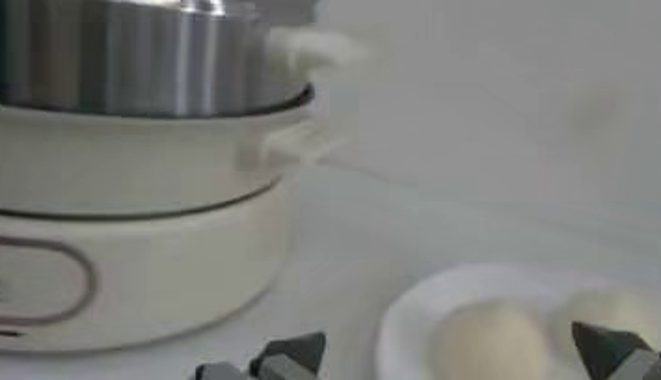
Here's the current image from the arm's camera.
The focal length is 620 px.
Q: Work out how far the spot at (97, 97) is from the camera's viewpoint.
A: 30.8 cm
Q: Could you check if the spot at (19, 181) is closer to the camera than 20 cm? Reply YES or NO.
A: NO
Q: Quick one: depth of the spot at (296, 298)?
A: 49.8 cm
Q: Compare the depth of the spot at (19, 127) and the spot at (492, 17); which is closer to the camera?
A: the spot at (19, 127)
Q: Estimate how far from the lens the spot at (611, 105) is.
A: 64.3 cm
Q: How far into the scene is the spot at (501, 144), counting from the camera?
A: 68.9 cm
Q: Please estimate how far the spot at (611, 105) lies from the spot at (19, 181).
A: 56.8 cm
